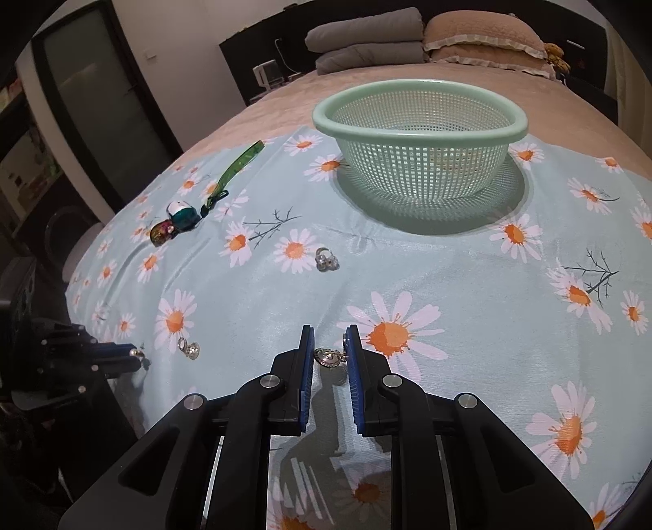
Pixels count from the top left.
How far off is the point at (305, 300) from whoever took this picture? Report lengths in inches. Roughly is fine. 7 inches.
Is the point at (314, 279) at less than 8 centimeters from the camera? No.
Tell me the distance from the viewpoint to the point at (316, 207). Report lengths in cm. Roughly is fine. 23 centimeters.
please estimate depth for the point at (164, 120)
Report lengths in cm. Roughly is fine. 131 centimeters.
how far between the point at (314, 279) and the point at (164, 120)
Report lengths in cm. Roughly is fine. 196 centimeters.
